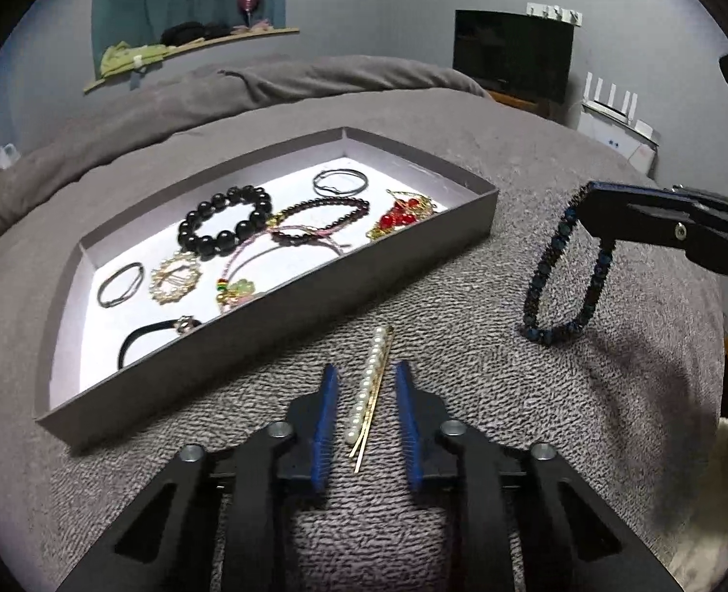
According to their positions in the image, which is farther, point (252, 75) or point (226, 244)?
point (252, 75)

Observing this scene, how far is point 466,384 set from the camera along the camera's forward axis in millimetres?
115

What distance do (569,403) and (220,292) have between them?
0.610ft

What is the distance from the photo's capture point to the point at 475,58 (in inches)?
46.63

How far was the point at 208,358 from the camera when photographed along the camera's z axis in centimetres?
10.7

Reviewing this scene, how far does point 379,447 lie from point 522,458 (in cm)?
5.2

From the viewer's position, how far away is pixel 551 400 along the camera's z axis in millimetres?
103

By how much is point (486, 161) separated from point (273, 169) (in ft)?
0.752

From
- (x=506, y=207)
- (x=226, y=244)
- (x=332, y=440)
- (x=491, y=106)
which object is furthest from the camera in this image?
(x=491, y=106)

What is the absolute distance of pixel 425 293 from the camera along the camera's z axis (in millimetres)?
153

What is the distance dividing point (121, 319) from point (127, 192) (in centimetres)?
28.4

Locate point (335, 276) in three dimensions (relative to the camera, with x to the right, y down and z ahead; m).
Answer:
(-0.012, -0.008, 0.125)

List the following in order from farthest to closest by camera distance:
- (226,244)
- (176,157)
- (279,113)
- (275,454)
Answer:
(279,113) → (176,157) → (226,244) → (275,454)

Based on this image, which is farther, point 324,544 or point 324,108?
point 324,108

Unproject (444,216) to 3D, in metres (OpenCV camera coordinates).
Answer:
(0.042, -0.041, 0.147)

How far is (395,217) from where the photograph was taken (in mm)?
201

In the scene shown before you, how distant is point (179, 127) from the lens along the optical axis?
0.496 m

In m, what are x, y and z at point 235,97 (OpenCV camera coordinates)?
(-0.299, -0.459, 0.534)

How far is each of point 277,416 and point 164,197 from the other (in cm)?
22.1

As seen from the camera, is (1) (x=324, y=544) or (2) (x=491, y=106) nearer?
(1) (x=324, y=544)

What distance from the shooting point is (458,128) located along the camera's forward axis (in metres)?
0.405

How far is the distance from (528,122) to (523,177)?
0.395 m

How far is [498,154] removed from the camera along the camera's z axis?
313mm
